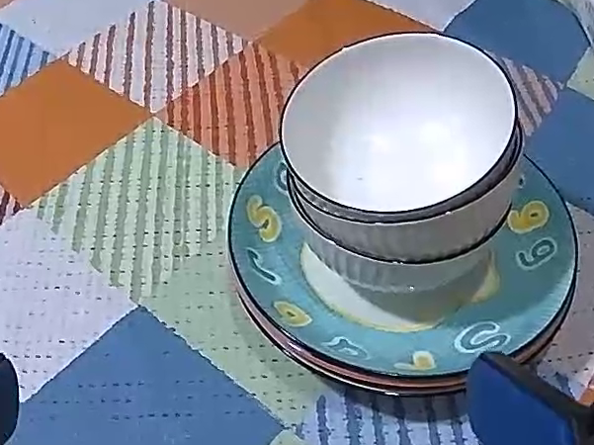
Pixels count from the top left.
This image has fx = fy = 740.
**The top bowl at (403,124) sits toward which compass direction, east or west, if this photo was taken with the camera level and looking north?**
East.

**If I add a logo on one half, which half makes it overlap the part of the top bowl at (403,124), right or left?**
Right.

